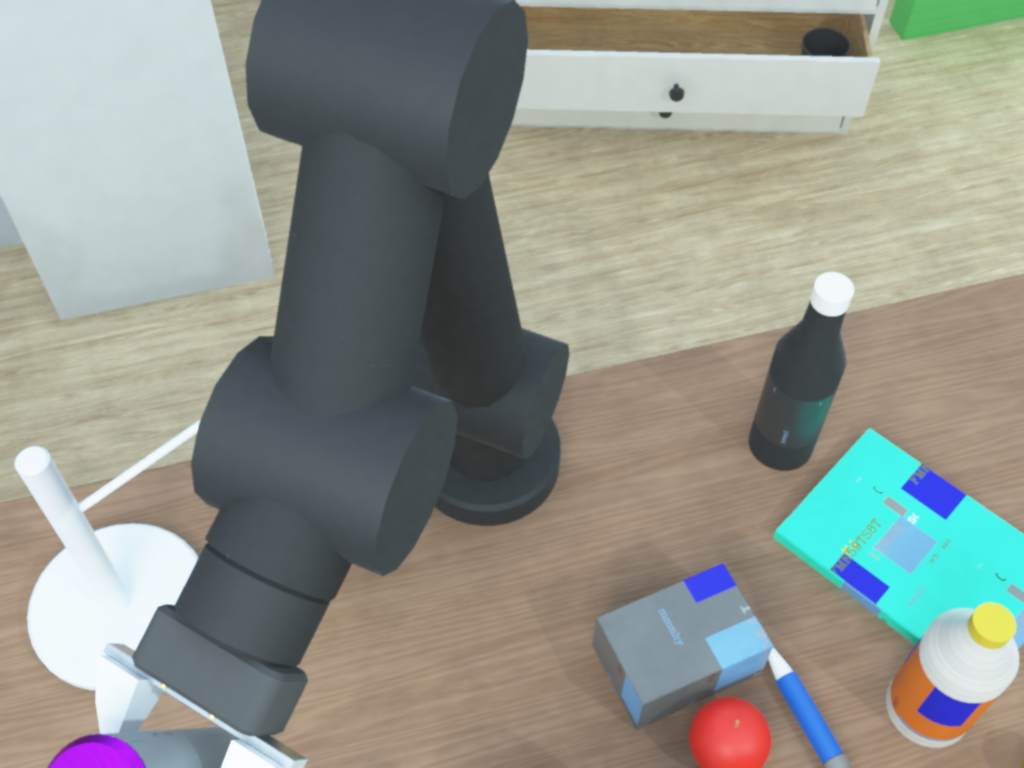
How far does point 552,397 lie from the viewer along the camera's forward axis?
1049 millimetres

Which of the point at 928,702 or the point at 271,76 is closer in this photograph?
the point at 271,76

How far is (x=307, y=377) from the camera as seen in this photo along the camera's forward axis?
0.644 meters

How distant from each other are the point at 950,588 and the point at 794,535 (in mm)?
136

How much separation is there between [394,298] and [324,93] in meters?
0.107

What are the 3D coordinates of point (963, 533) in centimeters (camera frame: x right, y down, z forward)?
(39.5, 13.1, 110.2)

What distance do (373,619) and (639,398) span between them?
0.329 metres

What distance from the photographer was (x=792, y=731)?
39.99 inches

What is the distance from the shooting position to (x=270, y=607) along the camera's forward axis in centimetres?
65.1

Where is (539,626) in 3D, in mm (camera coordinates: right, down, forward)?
(23, 205, 1066)

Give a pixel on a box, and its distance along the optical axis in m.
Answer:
(680, 645), 0.994 m

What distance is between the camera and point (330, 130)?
617 millimetres

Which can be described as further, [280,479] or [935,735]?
[935,735]

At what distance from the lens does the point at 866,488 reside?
3.698 ft

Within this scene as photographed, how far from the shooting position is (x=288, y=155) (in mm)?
2409

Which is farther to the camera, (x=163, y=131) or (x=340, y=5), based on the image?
(x=163, y=131)

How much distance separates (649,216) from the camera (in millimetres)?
2325
